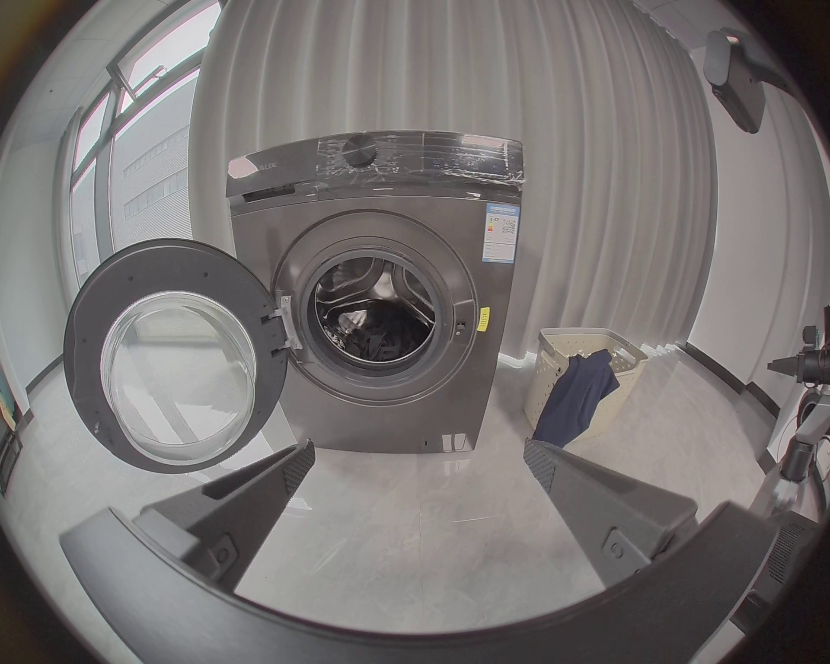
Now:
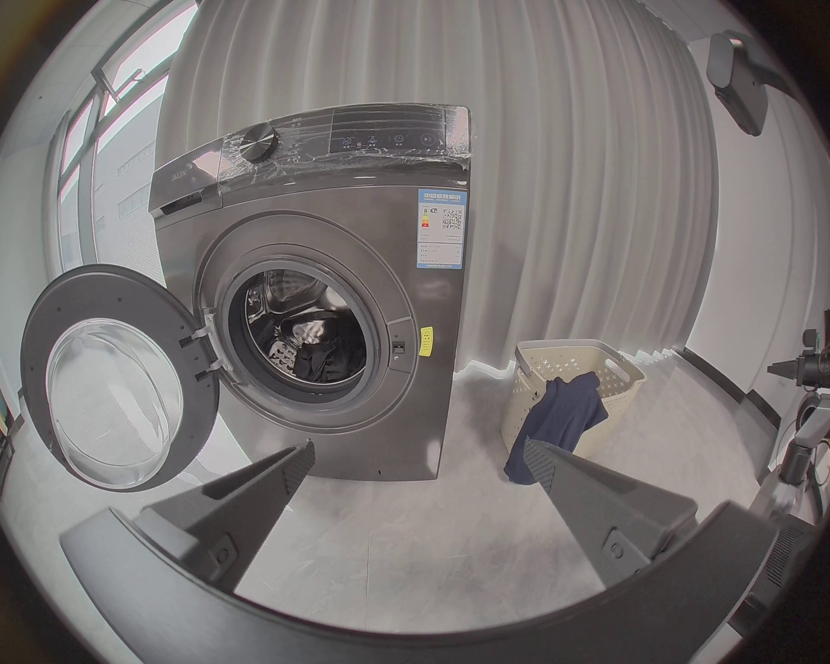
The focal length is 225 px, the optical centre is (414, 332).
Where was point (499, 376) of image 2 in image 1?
[517, 365]
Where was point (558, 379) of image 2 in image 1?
[578, 355]
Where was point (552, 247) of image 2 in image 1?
[565, 248]
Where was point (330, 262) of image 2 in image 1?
[414, 254]
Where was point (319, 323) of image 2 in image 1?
[362, 313]
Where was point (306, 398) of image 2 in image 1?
[367, 374]
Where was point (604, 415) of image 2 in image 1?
[617, 385]
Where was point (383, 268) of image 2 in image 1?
[456, 261]
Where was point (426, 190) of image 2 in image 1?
[493, 204]
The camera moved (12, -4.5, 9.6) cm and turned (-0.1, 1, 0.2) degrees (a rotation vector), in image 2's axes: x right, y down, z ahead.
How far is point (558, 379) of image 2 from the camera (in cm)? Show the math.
In image 1: (578, 355)
Lens distortion: too large to triangulate
Depth ~ 45.9 cm
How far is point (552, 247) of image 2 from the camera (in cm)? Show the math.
In image 1: (565, 248)
Lens distortion: too large to triangulate
Depth ~ 85.1 cm
